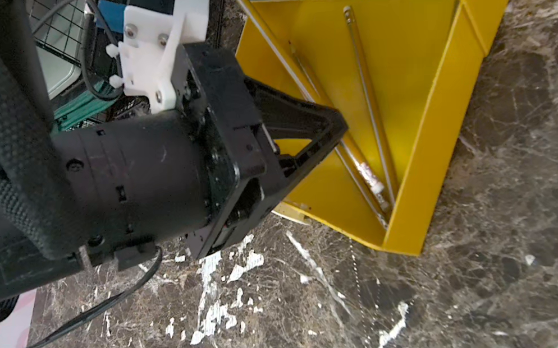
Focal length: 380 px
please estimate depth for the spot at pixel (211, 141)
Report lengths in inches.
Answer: 5.9 in
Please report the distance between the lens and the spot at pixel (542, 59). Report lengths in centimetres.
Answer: 24.2 cm
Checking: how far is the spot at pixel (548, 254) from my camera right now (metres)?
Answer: 0.217 m
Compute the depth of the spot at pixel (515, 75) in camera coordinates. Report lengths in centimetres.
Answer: 25.0 cm
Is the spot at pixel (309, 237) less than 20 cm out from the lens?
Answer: No
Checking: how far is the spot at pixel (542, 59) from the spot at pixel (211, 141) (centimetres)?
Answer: 21.6 cm
